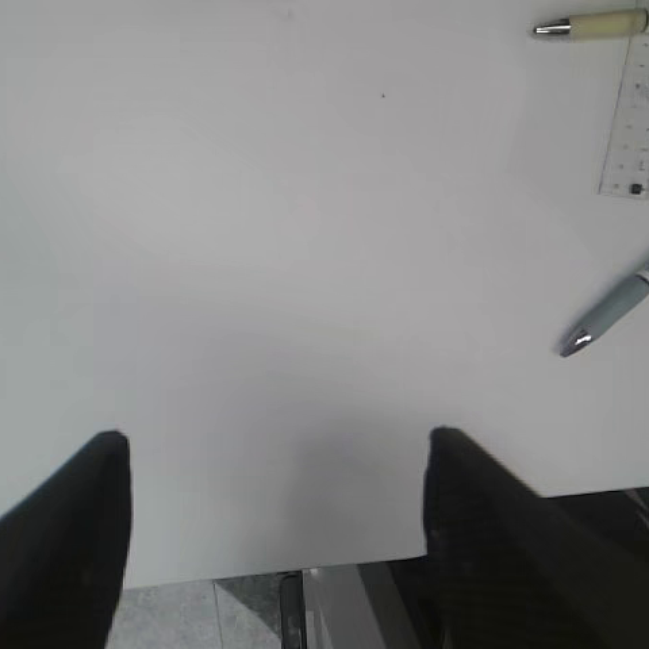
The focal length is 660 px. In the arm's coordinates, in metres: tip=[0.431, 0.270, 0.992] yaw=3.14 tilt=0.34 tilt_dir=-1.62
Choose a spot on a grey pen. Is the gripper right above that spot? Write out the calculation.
Grey pen: at (637, 287)
Going straight down, the gripper lands at: (267, 349)
Offset right in the picture: about 0.185 m
Offset up in the picture: about 0.034 m
Picture right, in the arm's axes = (cos(yaw), sin(yaw)) = (cos(3.14), sin(3.14)) = (-1.000, 0.002)
Picture up, in the arm's axes = (-sin(yaw), cos(yaw)) = (-0.002, -1.000)
Move = offset right * picture right + offset up * picture up = 0.185 * (-1.000, 0.002) + 0.034 * (-0.002, -1.000) = (-0.185, -0.034) m
Goal = tip + move = (0.431, 0.270) + (-0.185, -0.034) = (0.246, 0.236) m
Distance to move = sqrt((-0.185)^2 + (-0.034)^2) = 0.188 m
Lined up (within 0.02 m)? 0.188 >= 0.02, so no
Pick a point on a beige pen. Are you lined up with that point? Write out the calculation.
Beige pen: at (632, 20)
Going straight down, the gripper lands at: (267, 349)
Offset right in the picture: about 0.180 m
Offset up in the picture: about 0.166 m
Picture right, in the arm's axes = (cos(yaw), sin(yaw)) = (cos(3.14), sin(3.14)) = (-1.000, 0.002)
Picture up, in the arm's axes = (-sin(yaw), cos(yaw)) = (-0.002, -1.000)
Move = offset right * picture right + offset up * picture up = 0.180 * (-1.000, 0.002) + 0.166 * (-0.002, -1.000) = (-0.180, -0.166) m
Goal = tip + move = (0.431, 0.270) + (-0.180, -0.166) = (0.251, 0.104) m
Distance to move = sqrt((-0.180)^2 + (-0.166)^2) = 0.245 m
Lined up (within 0.02 m)? 0.245 >= 0.02, so no
